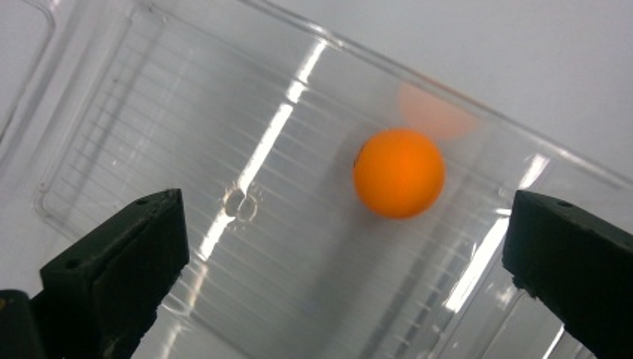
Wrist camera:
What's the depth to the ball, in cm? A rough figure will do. 13 centimeters.
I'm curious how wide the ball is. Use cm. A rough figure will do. 4 centimeters.
